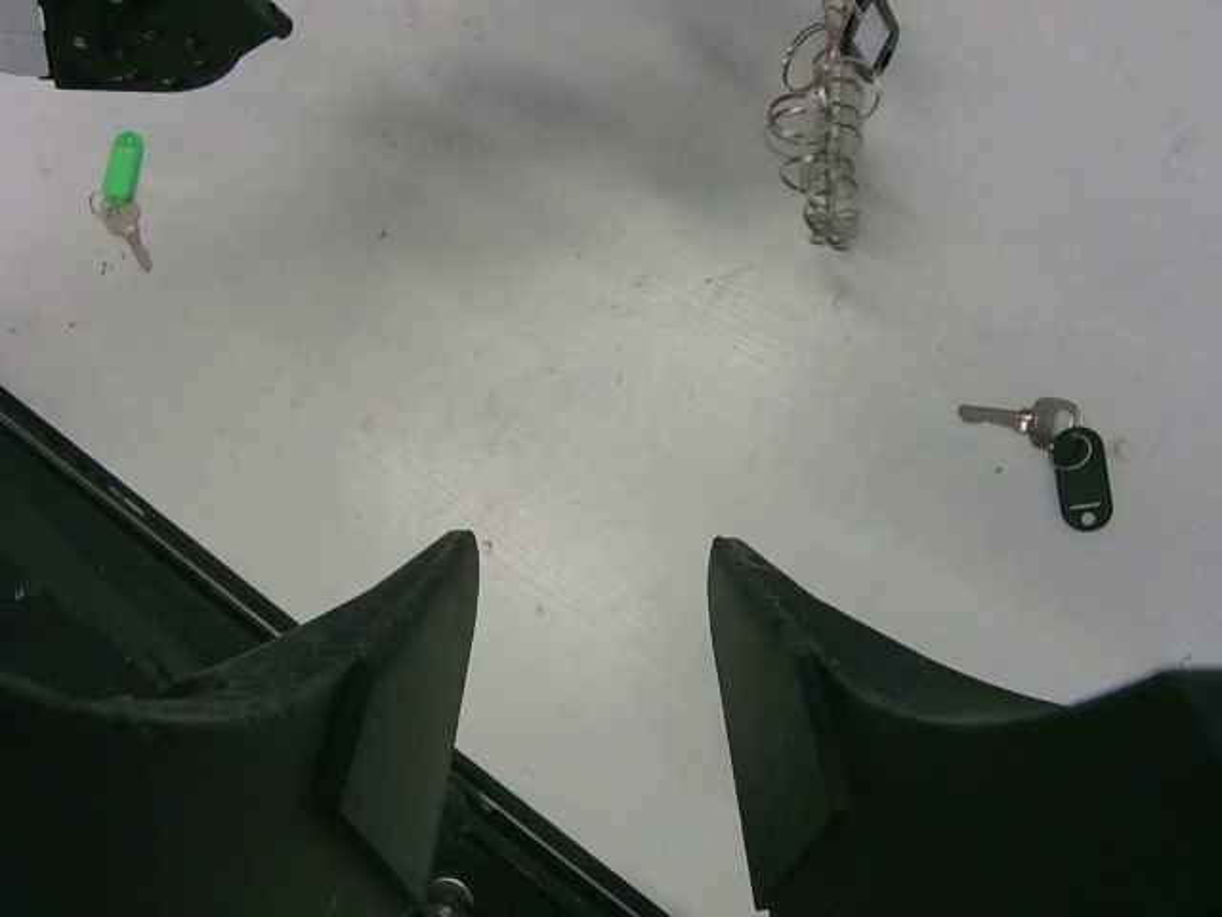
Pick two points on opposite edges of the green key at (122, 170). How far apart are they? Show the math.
Real span ≈ 4.8 cm
Edges: (115, 205), (132, 132)
Span in the image = √((132 − 115)² + (205 − 132)²) = 75 px
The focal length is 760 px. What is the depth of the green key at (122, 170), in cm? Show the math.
Depth = focal length × real span ÷ span in the image = 760 × 4.8 ÷ 75 = 48.6 cm
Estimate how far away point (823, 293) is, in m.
0.378
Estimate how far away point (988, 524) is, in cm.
35.8
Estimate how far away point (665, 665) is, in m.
0.393
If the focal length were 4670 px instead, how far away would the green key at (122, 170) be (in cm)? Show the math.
Depth = focal length × real span ÷ span in the image = 4670 × 4.8 ÷ 75 = 298.9 cm
